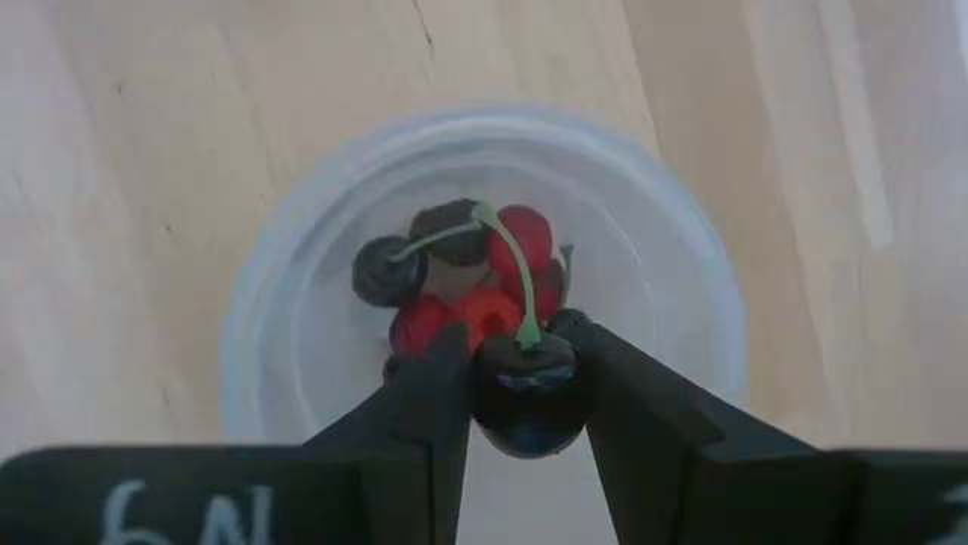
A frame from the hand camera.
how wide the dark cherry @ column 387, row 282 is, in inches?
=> 0.9
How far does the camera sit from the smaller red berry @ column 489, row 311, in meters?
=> 0.150
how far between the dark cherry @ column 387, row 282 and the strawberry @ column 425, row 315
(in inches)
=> 0.6
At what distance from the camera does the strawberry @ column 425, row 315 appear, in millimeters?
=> 159
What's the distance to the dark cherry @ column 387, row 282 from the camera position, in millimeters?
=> 159
